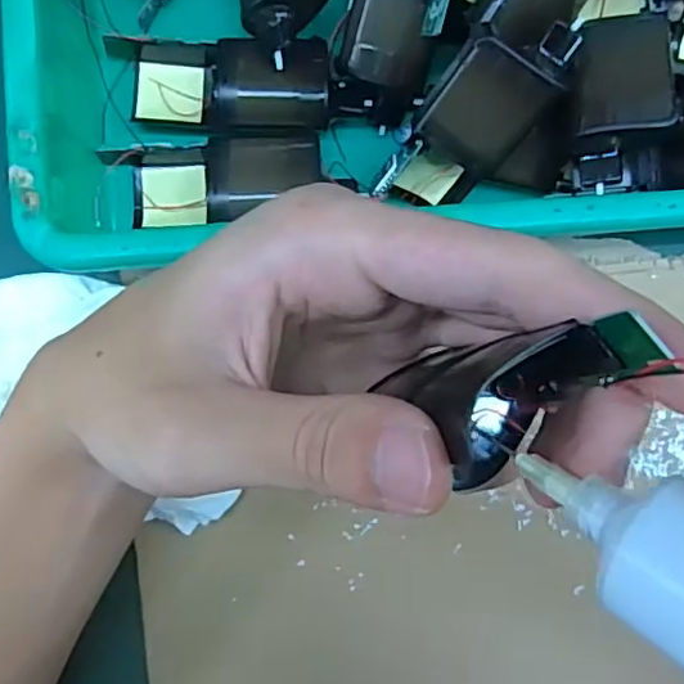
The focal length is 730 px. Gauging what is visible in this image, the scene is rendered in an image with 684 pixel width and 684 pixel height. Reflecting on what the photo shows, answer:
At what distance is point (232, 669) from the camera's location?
294 mm

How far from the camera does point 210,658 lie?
0.294 meters

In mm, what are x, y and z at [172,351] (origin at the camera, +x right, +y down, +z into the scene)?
(-36, 2, 159)

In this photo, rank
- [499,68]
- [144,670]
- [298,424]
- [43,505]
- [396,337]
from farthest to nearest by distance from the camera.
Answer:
[144,670]
[499,68]
[43,505]
[396,337]
[298,424]

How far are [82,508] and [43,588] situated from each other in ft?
0.092

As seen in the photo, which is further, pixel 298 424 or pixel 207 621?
pixel 207 621

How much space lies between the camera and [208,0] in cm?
29.9

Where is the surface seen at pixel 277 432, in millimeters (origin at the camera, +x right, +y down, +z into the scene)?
(-12, 17, 138)

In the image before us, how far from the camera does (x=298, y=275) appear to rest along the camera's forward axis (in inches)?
5.88

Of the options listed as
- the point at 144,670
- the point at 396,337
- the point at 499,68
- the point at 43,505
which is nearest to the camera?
the point at 396,337

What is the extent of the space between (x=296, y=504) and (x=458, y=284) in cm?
17.8

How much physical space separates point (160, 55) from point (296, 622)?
0.232 m

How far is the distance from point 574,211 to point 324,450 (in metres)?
0.148

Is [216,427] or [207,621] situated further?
[207,621]

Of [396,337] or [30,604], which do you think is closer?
[396,337]

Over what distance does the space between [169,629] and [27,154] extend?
184mm

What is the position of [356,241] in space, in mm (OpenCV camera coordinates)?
(3, -20, 143)

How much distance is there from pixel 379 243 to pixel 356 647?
0.203 metres

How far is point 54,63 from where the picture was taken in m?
0.248

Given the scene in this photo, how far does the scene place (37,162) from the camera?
0.775 feet

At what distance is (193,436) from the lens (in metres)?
0.144

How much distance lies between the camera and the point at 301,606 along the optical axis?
294 millimetres

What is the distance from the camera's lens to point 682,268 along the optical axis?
0.994ft
